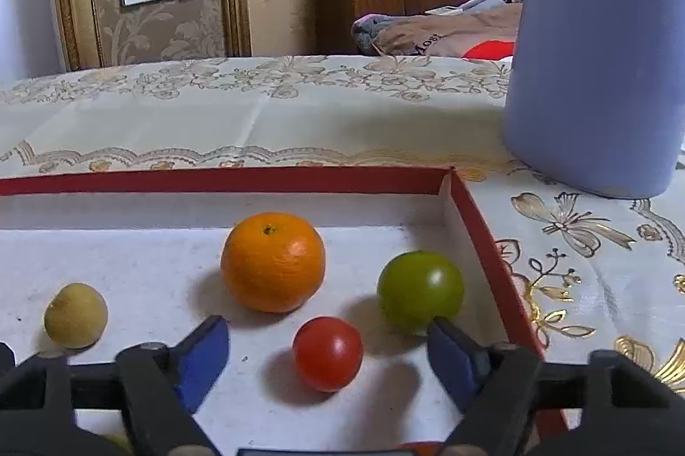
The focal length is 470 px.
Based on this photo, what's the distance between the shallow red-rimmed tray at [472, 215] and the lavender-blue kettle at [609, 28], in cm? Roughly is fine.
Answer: 16
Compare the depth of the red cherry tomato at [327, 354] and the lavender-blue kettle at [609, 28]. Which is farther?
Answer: lavender-blue kettle
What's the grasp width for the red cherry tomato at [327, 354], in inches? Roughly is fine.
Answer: 1
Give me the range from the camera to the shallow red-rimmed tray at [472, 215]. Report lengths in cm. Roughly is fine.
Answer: 20
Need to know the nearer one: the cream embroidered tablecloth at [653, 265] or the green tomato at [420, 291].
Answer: green tomato
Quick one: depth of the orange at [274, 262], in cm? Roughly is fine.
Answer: 18
